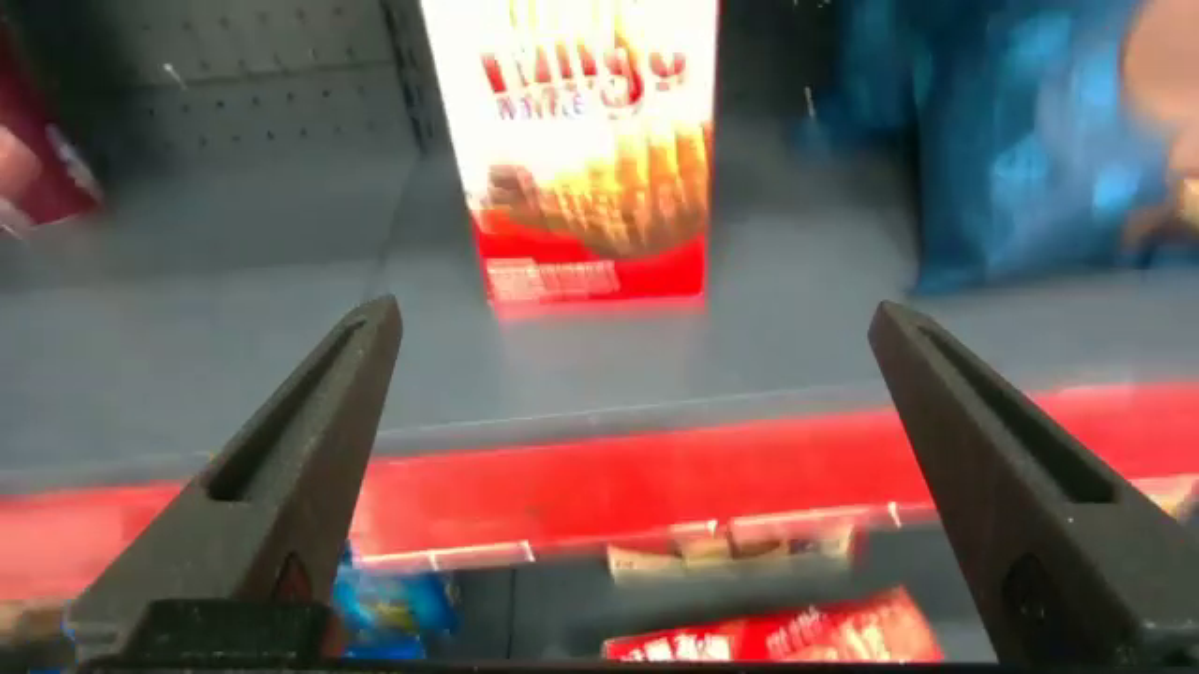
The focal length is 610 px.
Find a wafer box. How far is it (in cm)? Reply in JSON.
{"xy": [572, 150], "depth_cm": 23.2}
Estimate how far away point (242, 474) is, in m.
0.080
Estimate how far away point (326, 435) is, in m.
0.087
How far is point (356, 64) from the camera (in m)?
0.410
